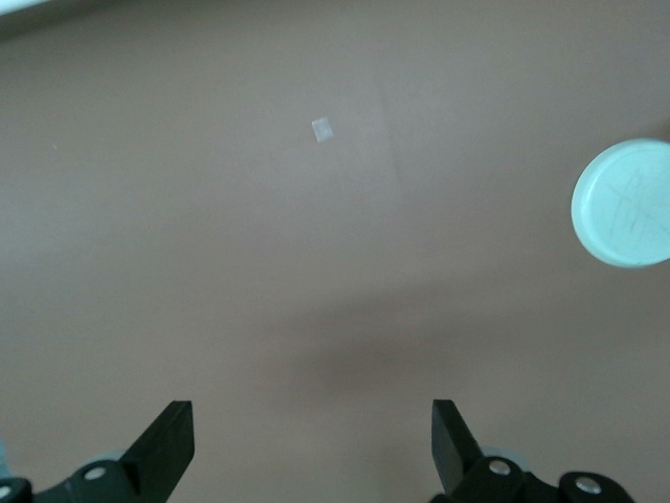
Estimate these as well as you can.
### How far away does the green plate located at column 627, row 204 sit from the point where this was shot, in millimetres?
It's about 553 millimetres away.

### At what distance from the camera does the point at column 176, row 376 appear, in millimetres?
Roughly 650 millimetres.

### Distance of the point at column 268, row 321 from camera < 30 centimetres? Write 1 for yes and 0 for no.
0

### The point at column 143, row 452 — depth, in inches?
That's 4.8 inches.

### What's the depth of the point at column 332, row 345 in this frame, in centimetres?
That's 62.3 centimetres.

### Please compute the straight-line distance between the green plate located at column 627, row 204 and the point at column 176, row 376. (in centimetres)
About 71.6 centimetres, straight-line.

